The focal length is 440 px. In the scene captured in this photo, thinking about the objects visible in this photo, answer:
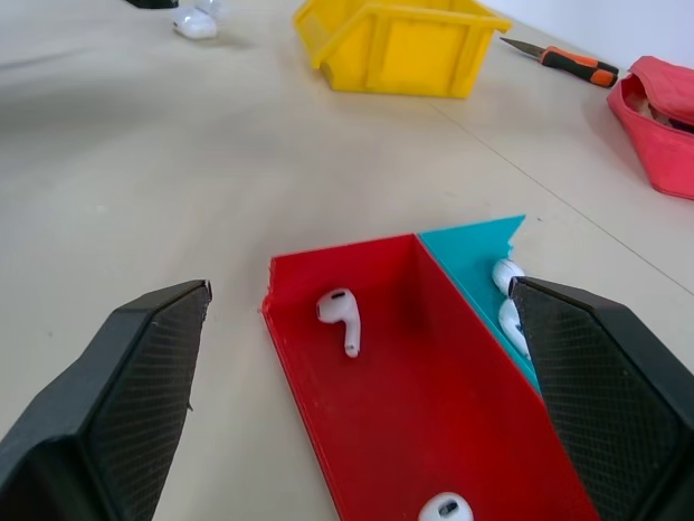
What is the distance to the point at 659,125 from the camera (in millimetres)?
402

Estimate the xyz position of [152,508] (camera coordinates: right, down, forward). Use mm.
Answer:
(-32, 40, 71)

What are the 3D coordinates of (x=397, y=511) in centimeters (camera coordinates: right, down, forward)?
(1.9, 9.3, 16.2)

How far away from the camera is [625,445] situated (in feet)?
0.215

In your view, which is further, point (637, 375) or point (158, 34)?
point (158, 34)

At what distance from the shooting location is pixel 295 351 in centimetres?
20.6

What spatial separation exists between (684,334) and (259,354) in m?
0.248

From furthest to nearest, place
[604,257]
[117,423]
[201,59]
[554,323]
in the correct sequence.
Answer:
1. [201,59]
2. [604,257]
3. [554,323]
4. [117,423]

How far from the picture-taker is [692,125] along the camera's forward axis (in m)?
0.393

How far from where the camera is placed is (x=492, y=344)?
0.188 m

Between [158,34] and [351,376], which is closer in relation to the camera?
[351,376]

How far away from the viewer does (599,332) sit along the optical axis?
0.231 ft

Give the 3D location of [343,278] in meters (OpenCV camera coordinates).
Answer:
(-0.002, 0.009, 0.218)

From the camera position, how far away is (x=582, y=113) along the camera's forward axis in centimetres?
50.0

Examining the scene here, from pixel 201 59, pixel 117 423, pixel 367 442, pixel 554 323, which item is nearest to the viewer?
pixel 117 423

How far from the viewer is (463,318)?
0.200 meters

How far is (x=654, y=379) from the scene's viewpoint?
6.1 cm

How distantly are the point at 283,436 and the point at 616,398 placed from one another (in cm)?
14.3

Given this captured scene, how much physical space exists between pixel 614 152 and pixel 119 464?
50.1cm

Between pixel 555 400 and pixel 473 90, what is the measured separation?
1.574 feet

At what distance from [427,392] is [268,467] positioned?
3.02 inches

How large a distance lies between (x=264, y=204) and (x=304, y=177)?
43 mm

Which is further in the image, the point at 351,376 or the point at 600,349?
the point at 351,376
